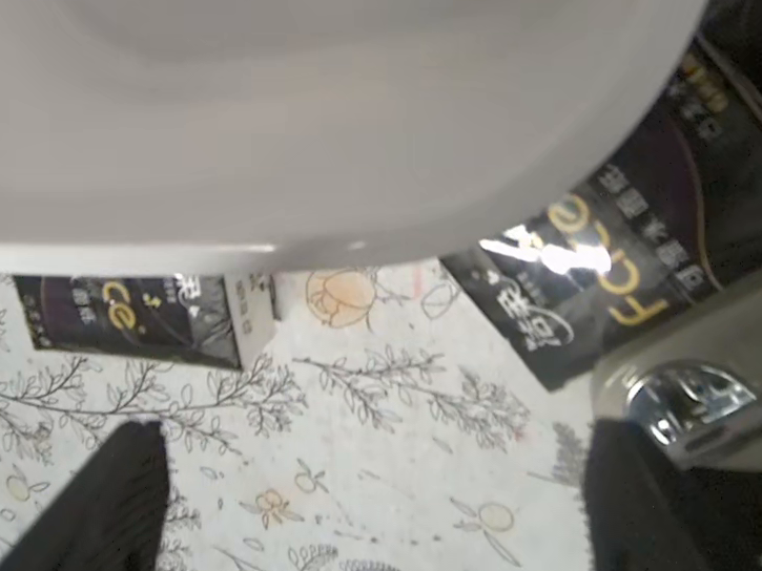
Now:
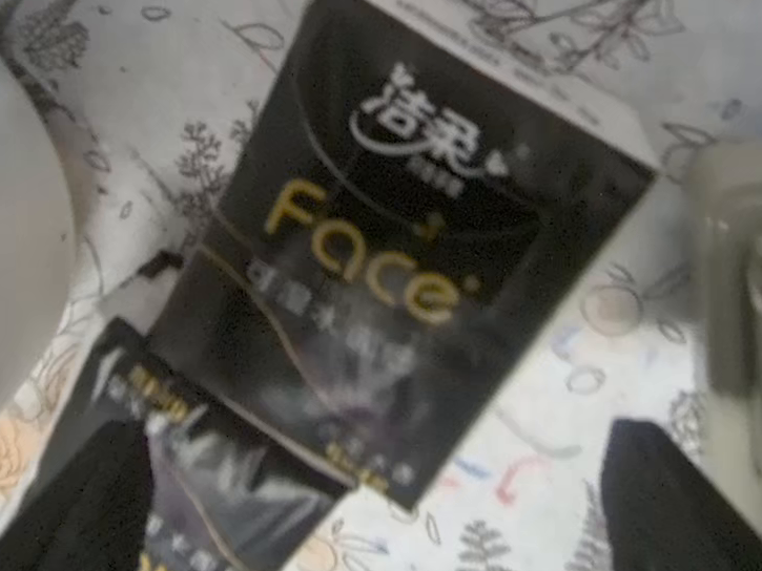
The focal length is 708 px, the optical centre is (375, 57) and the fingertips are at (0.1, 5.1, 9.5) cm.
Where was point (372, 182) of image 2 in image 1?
out of view
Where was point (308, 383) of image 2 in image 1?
out of view
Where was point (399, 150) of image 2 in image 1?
out of view
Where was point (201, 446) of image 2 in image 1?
[726, 138]
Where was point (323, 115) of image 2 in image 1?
out of view
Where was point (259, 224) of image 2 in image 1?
out of view
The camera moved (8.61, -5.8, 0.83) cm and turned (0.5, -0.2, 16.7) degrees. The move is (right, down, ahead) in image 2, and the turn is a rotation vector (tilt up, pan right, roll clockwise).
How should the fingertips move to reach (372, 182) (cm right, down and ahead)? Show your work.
Same point in image 1: out of view, so can't triangulate
Estimated depth ≈ 8.7 cm
Right of the camera = (x - centre x) * depth / focal length = (372 - 375) * 8.7 / 708 = 0.0 cm
Down from the camera = (y - centre y) * depth / focal length = (182 - 57) * 8.7 / 708 = 1.5 cm
Offset = (right, down, depth) - fingertips = (0.0, 1.5, 8.7) - (0.1, 5.1, 9.5) = (-0.1, -3.6, -0.8) cm
Would the fingertips close on that exact spot? no
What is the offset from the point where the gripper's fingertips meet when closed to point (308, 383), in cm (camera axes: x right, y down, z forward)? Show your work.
Same point in image 1: out of view, so can't triangulate
Estimated depth ≈ 9.8 cm
Right of the camera ≈ -0.9 cm
Down from the camera ≈ 4.2 cm
Offset = (right, down, depth) - fingertips = (-0.9, 4.2, 9.8) - (0.1, 5.1, 9.5) = (-1.0, -0.9, 0.3) cm
Would the fingertips close on that exact spot? maybe
